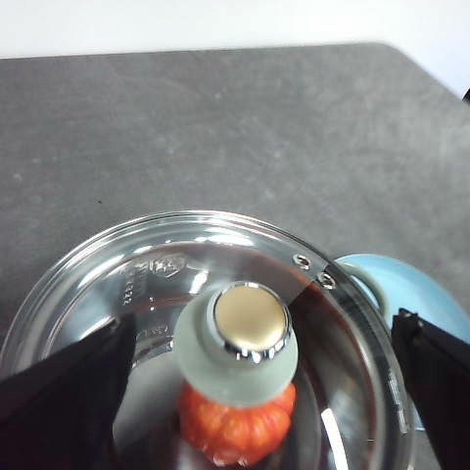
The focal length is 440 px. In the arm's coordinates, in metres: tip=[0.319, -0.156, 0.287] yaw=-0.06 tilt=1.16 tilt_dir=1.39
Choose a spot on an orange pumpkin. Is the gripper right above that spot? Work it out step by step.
Orange pumpkin: at (233, 435)
Where the gripper would land: below the picture
Error right in the picture ≈ 0.025 m
Error up in the picture ≈ 0.035 m
Picture right, in the arm's axes = (cos(yaw), sin(yaw)) = (cos(-0.06), sin(-0.06)) = (0.998, -0.060)
Picture up, in the arm's axes = (-sin(yaw), cos(yaw)) = (0.060, 0.998)
Move = error right · picture right + error up · picture up = 0.025 · (0.998, -0.060) + 0.035 · (0.060, 0.998) = (0.027, 0.033) m
Target = tip + move = (0.319, -0.156) + (0.027, 0.033) = (0.346, -0.123) m
Distance to move = √(0.027² + 0.033²) = 0.043 m
Lined up (within 0.02 m)? 0.043 ≥ 0.02, so no
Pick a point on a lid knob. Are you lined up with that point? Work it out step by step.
Lid knob: at (249, 320)
Where the gripper would land: below the picture
Error right in the picture ≈ 0.013 m
Error up in the picture ≈ 0.056 m
Picture right, in the arm's axes = (cos(yaw), sin(yaw)) = (cos(-0.06), sin(-0.06)) = (0.998, -0.060)
Picture up, in the arm's axes = (-sin(yaw), cos(yaw)) = (0.060, 0.998)
Move = error right · picture right + error up · picture up = 0.013 · (0.998, -0.060) + 0.056 · (0.060, 0.998) = (0.016, 0.055) m
Target = tip + move = (0.319, -0.156) + (0.016, 0.055) = (0.335, -0.101) m
Distance to move = √(0.016² + 0.055²) = 0.057 m
Lined up (within 0.02 m)? 0.057 ≥ 0.02, so no
